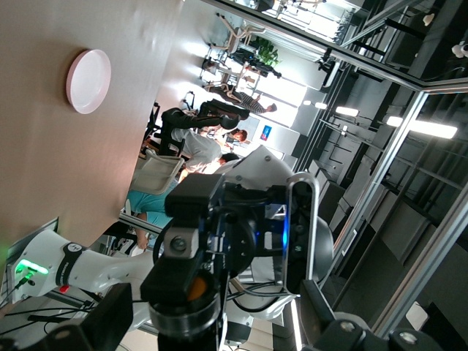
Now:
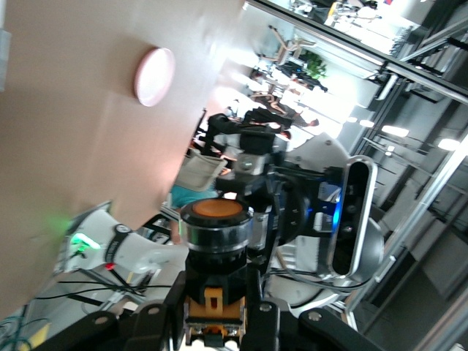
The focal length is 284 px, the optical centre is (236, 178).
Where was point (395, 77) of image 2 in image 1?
[338, 63]
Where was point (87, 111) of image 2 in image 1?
[10, 128]
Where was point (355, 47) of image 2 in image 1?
[298, 35]
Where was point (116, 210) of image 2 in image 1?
[66, 228]
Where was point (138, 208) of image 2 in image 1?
[93, 220]
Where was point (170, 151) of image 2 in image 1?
[120, 155]
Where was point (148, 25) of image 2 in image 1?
[71, 26]
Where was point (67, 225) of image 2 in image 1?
[8, 253]
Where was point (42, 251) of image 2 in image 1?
out of view
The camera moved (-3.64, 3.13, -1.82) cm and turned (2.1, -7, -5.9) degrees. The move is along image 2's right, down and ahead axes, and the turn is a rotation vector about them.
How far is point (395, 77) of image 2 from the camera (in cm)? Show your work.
Match in image 1: (338, 63)
Lens distortion: small
With the camera's turn undone = (338, 63) rotated by (-2.1, 7, 5.9) degrees = (389, 82)
Parallax in x = 389 − 395 = -6 px, too small to triangulate
Estimated depth ≈ 122.0 cm
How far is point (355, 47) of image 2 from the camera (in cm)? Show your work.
Match in image 1: (298, 35)
Lens distortion: small
With the camera's turn undone = (298, 35) rotated by (-2.1, 7, 5.9) degrees = (348, 52)
Parallax in x = 348 − 355 = -7 px, too small to triangulate
Estimated depth ≈ 123.3 cm
